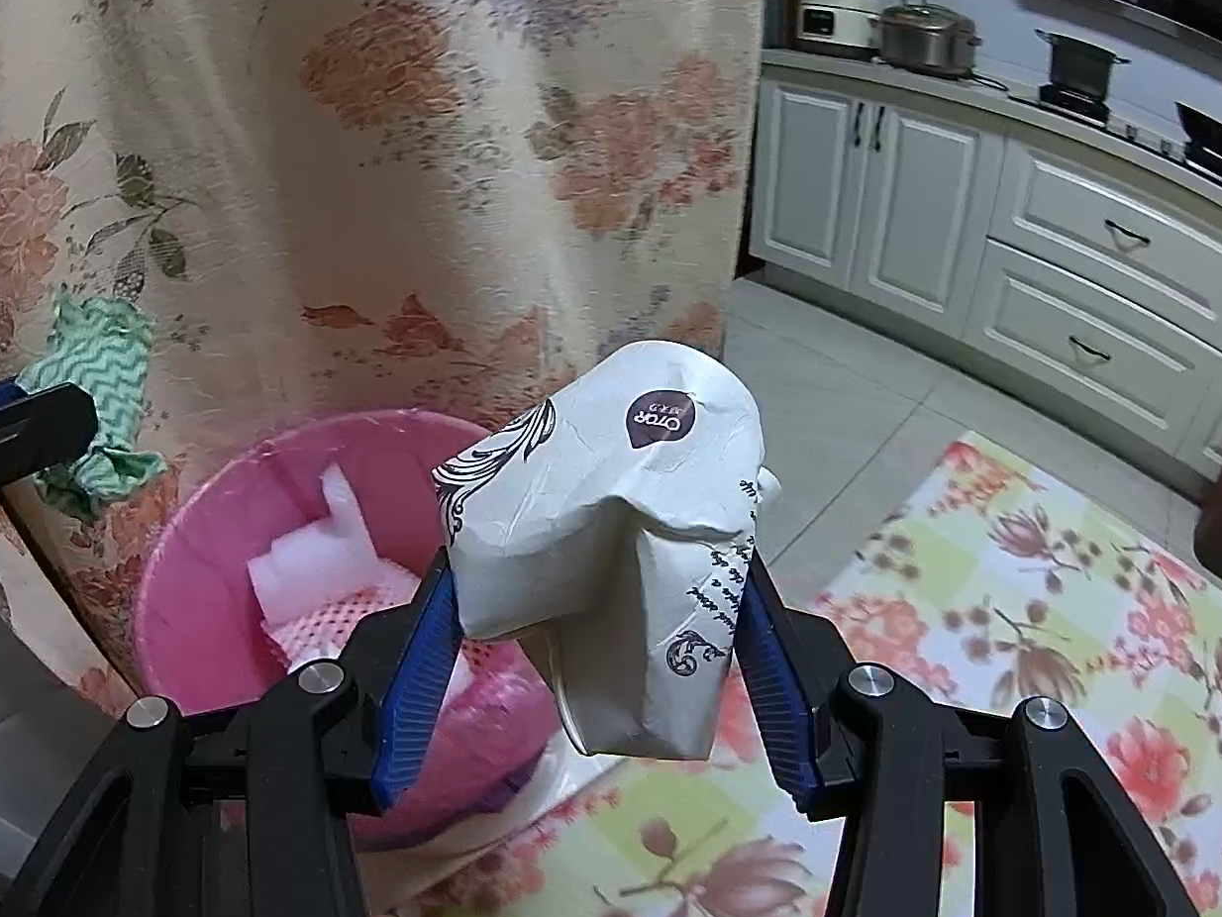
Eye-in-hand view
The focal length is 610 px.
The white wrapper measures 6 centimetres across.
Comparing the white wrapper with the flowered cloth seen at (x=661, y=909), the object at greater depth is the flowered cloth.
